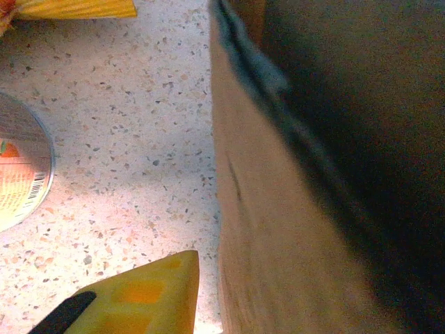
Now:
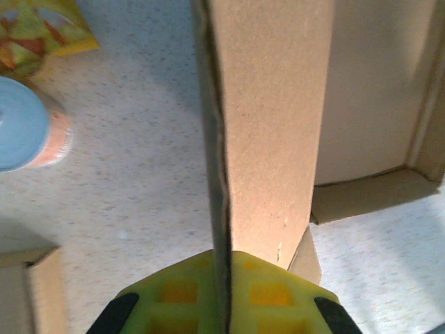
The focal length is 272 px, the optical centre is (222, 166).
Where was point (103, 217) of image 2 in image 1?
out of view
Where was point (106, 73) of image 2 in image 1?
[135, 72]
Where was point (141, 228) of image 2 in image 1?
out of view
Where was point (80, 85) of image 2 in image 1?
[82, 86]
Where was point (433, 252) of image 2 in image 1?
out of view
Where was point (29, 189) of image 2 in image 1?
out of view
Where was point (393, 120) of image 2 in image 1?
out of view
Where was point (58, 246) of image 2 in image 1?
out of view
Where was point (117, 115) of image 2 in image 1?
[142, 153]
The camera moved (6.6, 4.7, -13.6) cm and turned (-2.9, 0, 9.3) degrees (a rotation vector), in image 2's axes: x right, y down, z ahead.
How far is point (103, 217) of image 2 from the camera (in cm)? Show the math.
Same point in image 1: out of view, so can't triangulate
Depth by eye ~ 28.4 cm
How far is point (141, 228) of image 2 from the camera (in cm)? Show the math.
Same point in image 1: out of view, so can't triangulate
Depth by eye ~ 29.1 cm
